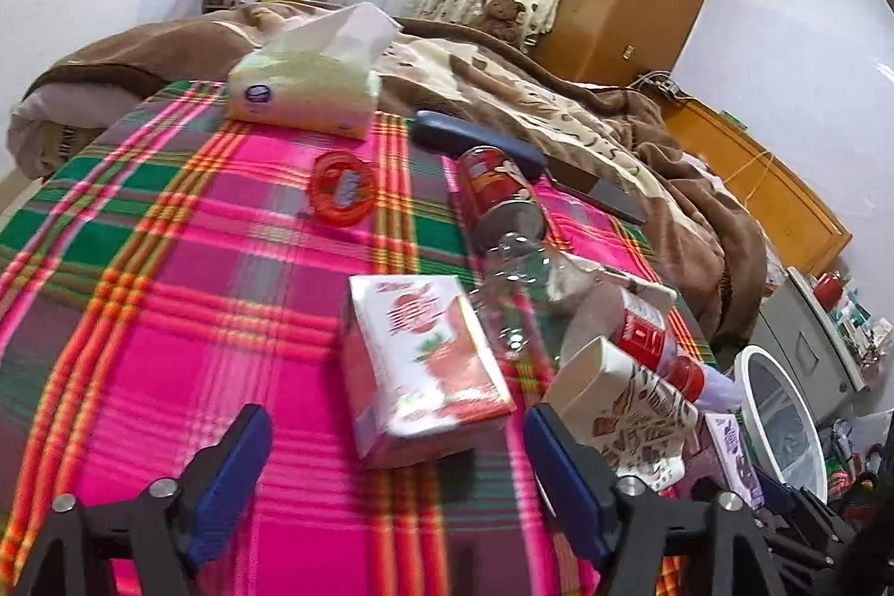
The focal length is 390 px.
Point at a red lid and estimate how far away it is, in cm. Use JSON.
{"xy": [342, 185], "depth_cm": 22.0}
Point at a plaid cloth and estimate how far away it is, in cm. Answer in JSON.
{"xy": [154, 335], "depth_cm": 14.4}
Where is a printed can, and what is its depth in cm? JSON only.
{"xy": [499, 178], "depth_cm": 24.5}
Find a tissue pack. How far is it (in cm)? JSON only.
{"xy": [305, 92], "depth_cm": 28.4}
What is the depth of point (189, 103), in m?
0.305
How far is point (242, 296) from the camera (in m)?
0.175
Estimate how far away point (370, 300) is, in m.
0.150
